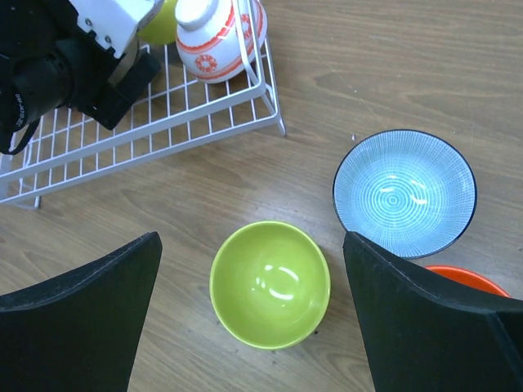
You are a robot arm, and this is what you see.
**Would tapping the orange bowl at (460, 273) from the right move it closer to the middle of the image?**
yes

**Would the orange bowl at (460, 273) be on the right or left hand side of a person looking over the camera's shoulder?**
right

